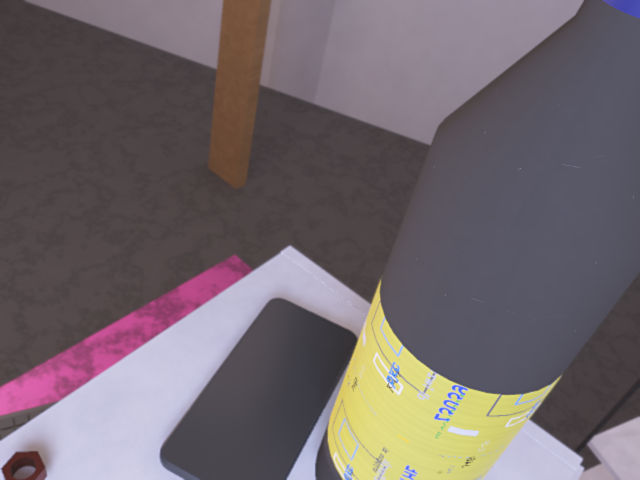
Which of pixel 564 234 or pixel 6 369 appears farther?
pixel 6 369

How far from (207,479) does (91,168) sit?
2292 millimetres

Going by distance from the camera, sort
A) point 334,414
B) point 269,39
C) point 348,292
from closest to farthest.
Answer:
point 334,414, point 348,292, point 269,39

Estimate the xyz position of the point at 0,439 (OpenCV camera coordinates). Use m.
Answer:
(-0.437, 0.273, 0.865)

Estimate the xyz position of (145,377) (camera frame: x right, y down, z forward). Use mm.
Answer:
(-111, 87, 402)

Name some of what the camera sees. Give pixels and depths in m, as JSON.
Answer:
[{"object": "phone", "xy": [262, 398], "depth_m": 0.397}]

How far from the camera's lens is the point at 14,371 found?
1.76 meters

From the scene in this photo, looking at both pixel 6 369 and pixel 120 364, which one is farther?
pixel 6 369

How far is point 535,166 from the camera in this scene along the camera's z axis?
19.5 cm

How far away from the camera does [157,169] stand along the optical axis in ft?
8.28

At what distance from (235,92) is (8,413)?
62.62 inches

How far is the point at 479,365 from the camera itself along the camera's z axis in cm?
23.9

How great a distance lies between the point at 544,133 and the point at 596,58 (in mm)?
25

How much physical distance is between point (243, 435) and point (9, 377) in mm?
1610

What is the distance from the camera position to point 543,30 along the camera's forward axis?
257.0cm

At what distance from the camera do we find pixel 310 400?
0.40 meters

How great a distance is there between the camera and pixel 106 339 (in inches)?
40.65

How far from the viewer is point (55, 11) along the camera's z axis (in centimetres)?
331.4
